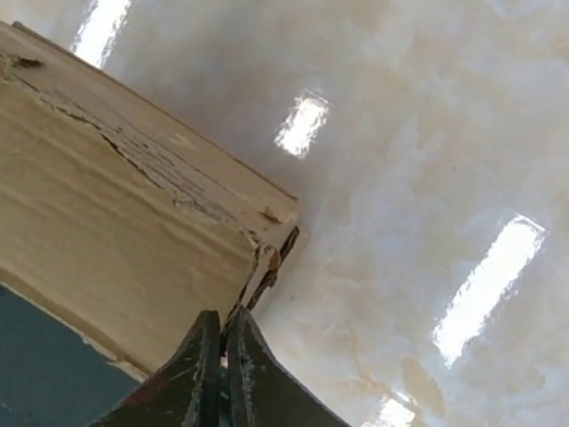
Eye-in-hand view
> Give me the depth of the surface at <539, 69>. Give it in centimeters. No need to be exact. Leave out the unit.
25
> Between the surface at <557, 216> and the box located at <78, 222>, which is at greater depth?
surface at <557, 216>
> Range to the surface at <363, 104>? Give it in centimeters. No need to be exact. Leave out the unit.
26
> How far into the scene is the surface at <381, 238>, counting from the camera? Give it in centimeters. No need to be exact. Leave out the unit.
26
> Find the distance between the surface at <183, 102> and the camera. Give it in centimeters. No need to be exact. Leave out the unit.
27
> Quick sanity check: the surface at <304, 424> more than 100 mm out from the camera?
No
